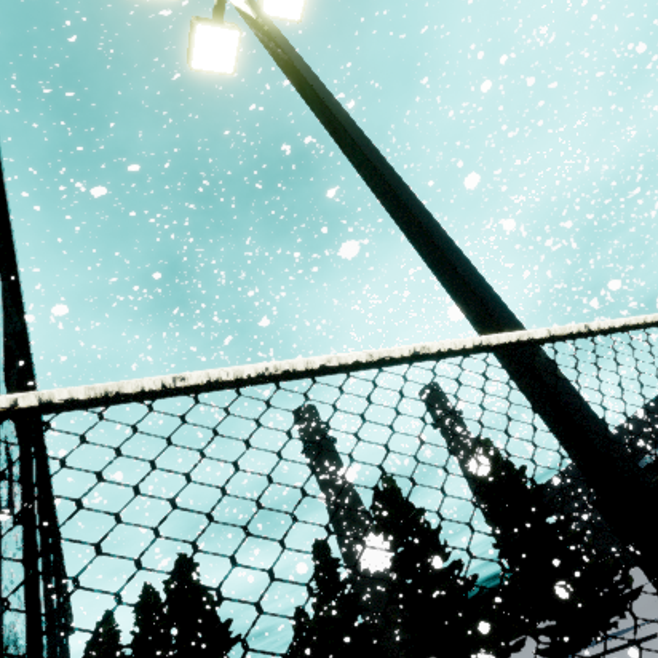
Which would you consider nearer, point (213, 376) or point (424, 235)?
point (213, 376)

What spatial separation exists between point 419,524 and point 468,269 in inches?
1425

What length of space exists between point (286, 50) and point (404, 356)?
4.35 meters

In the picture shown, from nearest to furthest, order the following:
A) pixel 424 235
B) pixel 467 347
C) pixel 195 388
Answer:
pixel 195 388 < pixel 467 347 < pixel 424 235

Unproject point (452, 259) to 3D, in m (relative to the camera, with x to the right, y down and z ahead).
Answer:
(0.81, -0.46, 3.45)

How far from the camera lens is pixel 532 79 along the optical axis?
9.25 meters

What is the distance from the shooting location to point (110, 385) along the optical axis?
170 centimetres

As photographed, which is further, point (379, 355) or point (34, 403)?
point (379, 355)

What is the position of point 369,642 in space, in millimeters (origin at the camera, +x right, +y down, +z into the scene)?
(2371, 19181, 31313)

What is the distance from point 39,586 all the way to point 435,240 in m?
20.5

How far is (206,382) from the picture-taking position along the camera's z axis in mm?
1819

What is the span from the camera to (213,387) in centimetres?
185

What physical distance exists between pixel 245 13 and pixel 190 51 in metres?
1.59

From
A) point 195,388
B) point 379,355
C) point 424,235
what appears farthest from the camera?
point 424,235

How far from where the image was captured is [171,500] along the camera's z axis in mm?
1490

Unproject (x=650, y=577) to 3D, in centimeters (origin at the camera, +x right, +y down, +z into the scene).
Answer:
(2468, 1920, 4093)

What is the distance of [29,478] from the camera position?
19971 millimetres

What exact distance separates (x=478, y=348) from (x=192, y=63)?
6.89m

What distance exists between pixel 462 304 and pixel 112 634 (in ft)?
204

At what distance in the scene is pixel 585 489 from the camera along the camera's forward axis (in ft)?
261

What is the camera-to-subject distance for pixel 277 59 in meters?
5.43

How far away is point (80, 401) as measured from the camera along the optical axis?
1634mm

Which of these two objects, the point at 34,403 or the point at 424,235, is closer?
the point at 34,403
